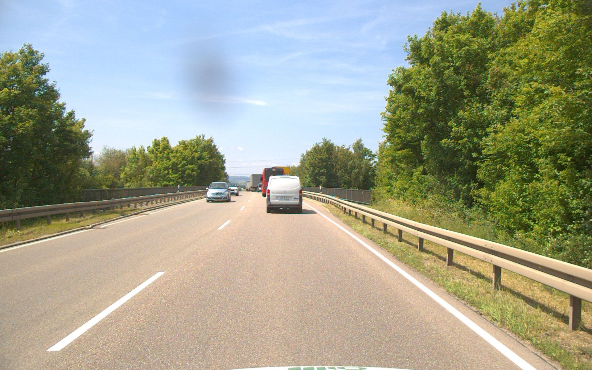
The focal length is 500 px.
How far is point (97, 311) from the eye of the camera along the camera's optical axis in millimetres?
5931

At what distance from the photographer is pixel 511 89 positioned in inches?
609

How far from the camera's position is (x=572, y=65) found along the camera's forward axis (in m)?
8.70

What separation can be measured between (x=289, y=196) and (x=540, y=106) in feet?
55.9

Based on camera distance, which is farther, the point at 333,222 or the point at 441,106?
the point at 333,222

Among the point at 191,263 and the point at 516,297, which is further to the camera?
the point at 191,263

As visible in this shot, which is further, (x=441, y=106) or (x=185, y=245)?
(x=441, y=106)

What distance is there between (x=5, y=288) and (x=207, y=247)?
496 cm

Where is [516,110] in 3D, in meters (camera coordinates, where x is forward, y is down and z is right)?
(12.70, -1.73, 5.51)

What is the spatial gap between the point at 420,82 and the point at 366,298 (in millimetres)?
11351

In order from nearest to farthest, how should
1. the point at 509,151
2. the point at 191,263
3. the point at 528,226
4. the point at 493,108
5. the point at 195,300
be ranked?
1. the point at 195,300
2. the point at 191,263
3. the point at 528,226
4. the point at 509,151
5. the point at 493,108

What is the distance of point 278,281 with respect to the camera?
7.81m

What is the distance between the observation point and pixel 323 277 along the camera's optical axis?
26.7ft

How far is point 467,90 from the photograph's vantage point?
50.0 ft

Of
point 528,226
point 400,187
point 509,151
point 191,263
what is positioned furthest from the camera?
point 400,187

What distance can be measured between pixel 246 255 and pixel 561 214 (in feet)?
21.3

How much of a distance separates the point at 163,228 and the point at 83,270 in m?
8.54

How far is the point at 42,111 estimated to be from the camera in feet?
77.5

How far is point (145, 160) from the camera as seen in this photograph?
74.4 meters

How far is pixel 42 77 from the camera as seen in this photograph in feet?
74.9

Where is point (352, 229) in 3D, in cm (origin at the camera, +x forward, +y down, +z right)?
(1690, 153, 176)

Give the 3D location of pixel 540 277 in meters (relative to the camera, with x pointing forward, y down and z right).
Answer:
(5.98, 1.10, 2.89)

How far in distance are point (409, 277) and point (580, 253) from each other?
3517 mm
